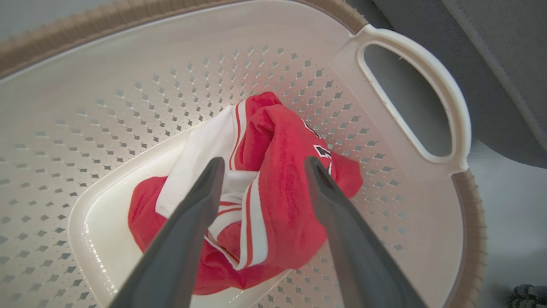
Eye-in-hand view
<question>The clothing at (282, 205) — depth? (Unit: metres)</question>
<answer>0.126 metres</answer>
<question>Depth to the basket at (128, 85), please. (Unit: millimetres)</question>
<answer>142 millimetres</answer>
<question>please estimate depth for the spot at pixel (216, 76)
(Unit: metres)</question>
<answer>0.187 metres</answer>
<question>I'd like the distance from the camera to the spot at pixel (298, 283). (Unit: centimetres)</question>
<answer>19.2 centimetres</answer>
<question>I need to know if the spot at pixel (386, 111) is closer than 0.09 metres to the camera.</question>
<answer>No</answer>
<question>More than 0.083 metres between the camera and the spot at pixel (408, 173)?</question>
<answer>Yes</answer>
